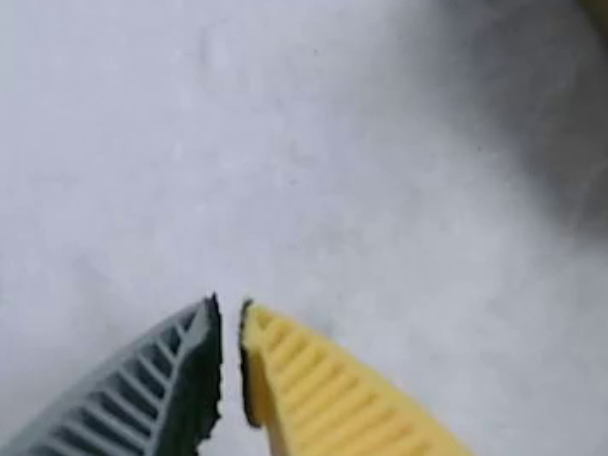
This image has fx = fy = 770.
measured depth of the surface at x=108, y=52 = 21.7 centimeters
measured depth of the surface at x=388, y=87 = 20.0 centimeters
measured depth of the surface at x=28, y=301 = 19.5 centimeters
measured depth of the surface at x=376, y=386 = 10.7 centimeters
